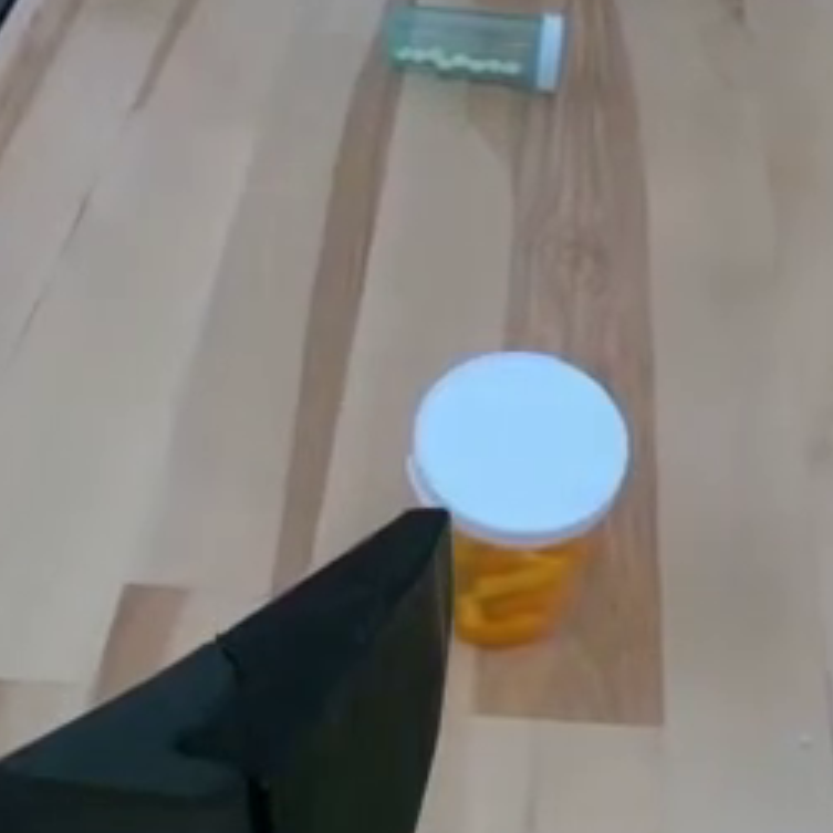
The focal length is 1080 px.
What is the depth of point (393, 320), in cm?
32.4
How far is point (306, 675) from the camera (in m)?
0.07
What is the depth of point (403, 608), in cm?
8.2
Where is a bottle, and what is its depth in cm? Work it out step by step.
Position in the image: (519, 516)
Edge pixels: (419, 501), (615, 501)
Size in pixels = 615 − 419 = 196 px
Actual size ≈ 4.0 cm
Depth = focal length × actual size ÷ size in pixels = 1080 × 4.0 ÷ 196 = 22.0 cm
